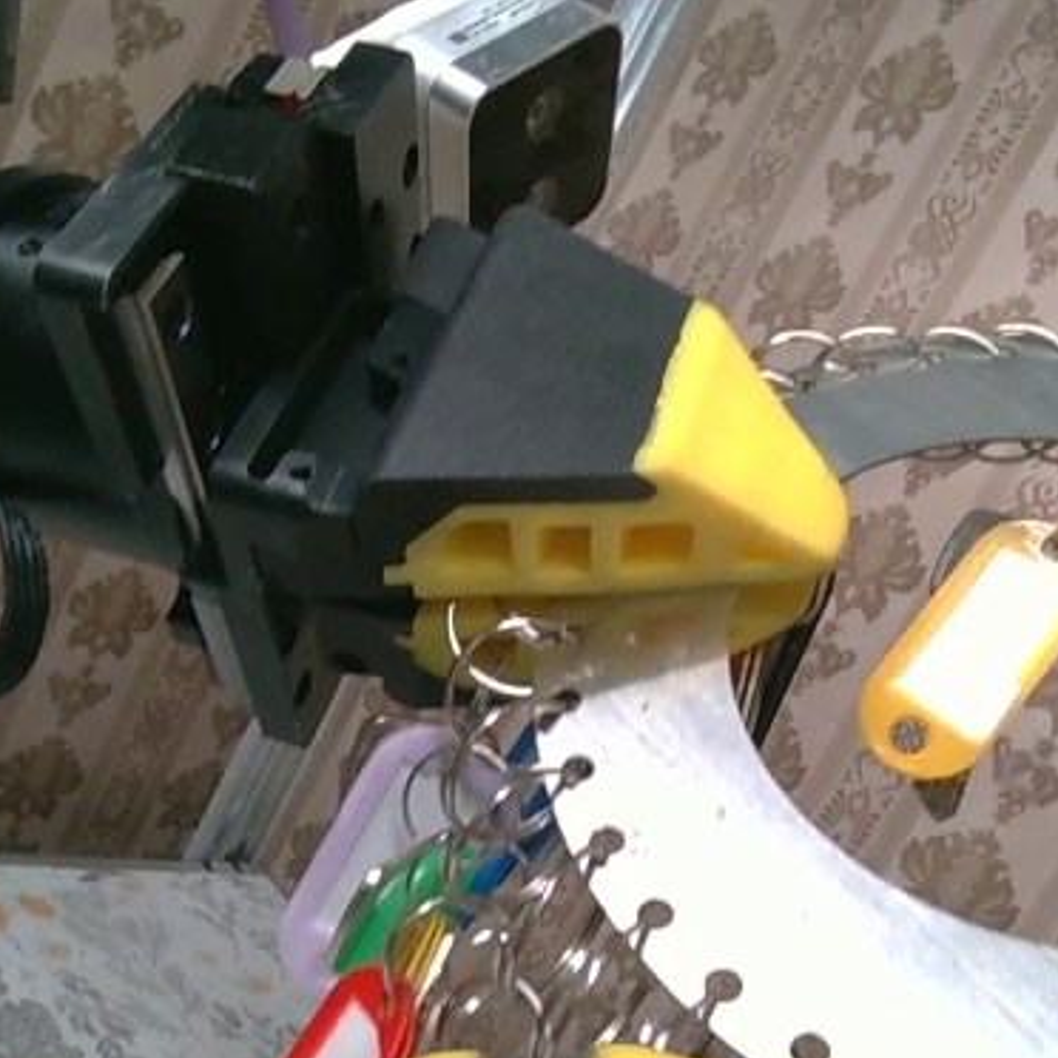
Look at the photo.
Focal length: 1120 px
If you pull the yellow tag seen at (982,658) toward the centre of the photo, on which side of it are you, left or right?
left
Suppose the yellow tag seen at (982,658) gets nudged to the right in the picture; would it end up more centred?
no
